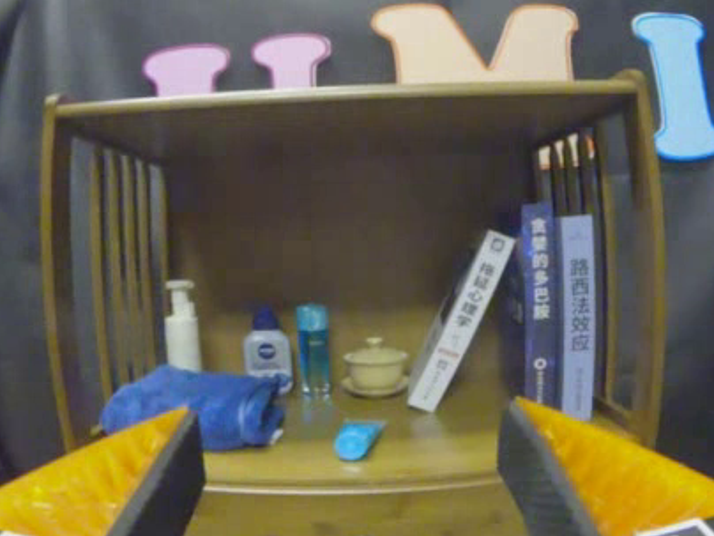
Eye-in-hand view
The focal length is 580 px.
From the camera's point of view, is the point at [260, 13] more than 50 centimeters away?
Yep.
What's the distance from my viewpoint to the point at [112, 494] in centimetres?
10.3
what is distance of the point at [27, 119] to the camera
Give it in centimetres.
83.3
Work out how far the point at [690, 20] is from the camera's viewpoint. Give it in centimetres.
92.4
